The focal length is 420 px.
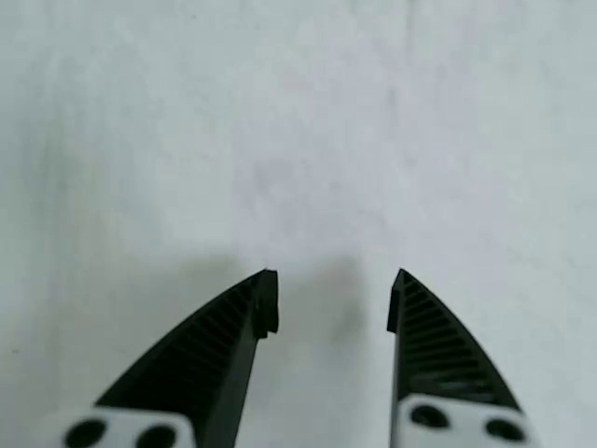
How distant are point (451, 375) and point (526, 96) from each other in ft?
0.343

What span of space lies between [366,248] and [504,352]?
0.053m

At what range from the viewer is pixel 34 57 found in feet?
0.544

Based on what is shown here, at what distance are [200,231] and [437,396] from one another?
9.6 centimetres

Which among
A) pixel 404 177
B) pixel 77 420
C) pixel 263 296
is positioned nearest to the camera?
pixel 77 420

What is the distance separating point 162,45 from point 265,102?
4.7cm

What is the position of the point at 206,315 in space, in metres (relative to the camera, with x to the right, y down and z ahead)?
(-0.024, 0.024, 0.109)

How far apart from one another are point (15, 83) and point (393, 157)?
148 mm

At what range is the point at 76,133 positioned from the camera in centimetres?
15.9

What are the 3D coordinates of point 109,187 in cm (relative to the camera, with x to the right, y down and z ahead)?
(-6.9, -1.3, 15.4)

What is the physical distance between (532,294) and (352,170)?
0.229ft

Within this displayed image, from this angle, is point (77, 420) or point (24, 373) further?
point (24, 373)

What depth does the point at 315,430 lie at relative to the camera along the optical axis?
13.4cm

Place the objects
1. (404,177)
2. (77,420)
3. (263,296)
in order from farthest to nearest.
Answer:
1. (404,177)
2. (263,296)
3. (77,420)

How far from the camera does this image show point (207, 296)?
14.4 centimetres

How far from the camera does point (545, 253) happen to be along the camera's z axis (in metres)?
0.135

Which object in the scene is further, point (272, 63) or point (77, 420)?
point (272, 63)

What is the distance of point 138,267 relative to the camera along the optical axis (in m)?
0.149

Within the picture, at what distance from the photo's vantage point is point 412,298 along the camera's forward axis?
115 millimetres

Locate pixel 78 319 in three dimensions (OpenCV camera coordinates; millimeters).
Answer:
(-77, 34, 148)

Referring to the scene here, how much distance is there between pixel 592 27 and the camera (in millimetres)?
145

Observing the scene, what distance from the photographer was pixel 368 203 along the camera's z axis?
0.143 metres
